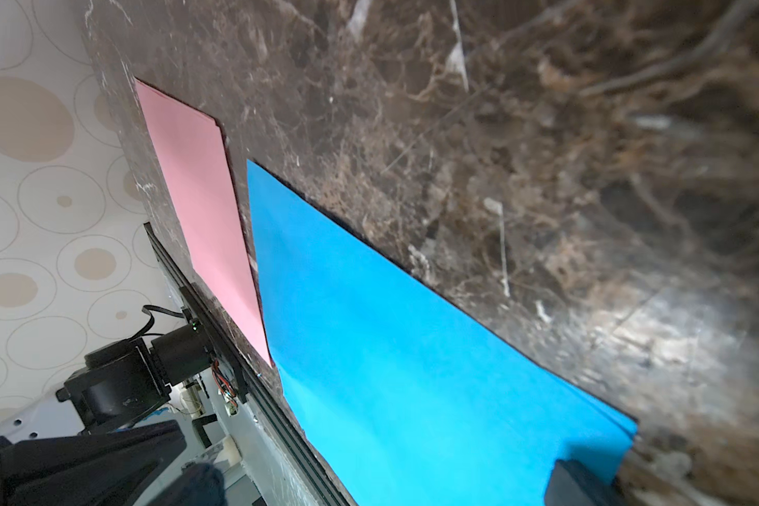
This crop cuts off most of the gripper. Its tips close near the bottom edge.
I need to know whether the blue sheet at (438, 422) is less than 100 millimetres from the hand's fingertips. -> Yes
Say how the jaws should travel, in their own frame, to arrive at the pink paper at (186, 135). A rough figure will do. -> 14 centimetres left, 6 centimetres up, 20 centimetres forward
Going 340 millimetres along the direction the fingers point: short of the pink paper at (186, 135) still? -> No
